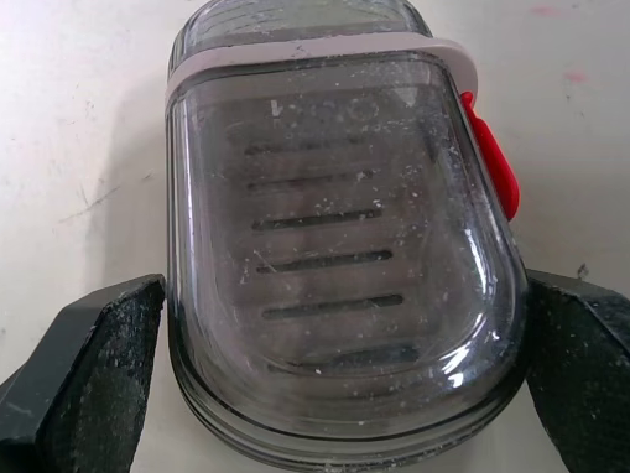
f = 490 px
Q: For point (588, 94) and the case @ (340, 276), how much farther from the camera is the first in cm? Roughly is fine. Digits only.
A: 7
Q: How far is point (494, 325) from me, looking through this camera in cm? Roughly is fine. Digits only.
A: 8
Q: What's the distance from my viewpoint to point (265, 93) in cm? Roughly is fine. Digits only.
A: 10
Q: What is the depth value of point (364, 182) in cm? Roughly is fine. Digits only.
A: 9
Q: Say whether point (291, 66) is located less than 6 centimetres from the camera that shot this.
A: No.
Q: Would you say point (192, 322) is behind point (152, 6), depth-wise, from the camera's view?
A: No.
